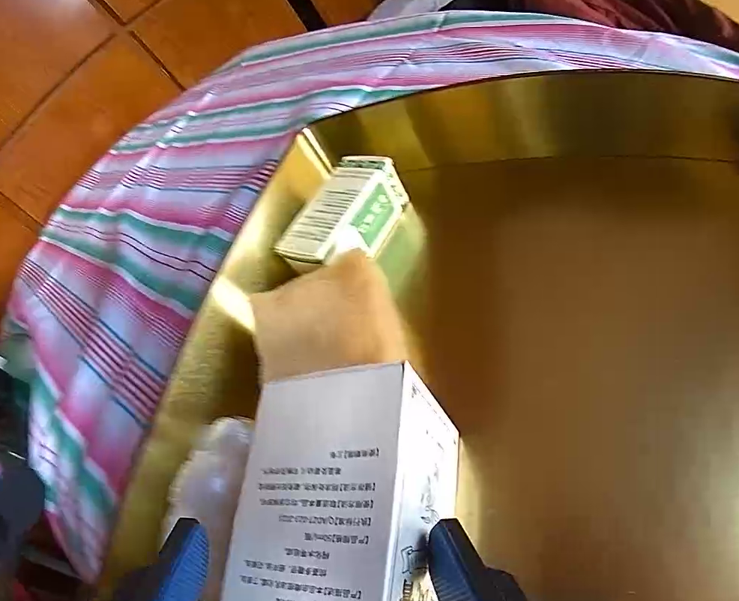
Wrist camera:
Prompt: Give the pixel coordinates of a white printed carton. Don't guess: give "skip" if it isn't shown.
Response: (333, 547)

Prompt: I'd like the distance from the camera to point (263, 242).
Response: 8.9 inches or so.

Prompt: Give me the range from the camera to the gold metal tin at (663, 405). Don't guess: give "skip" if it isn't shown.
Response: Roughly 5.5 inches from the viewpoint.

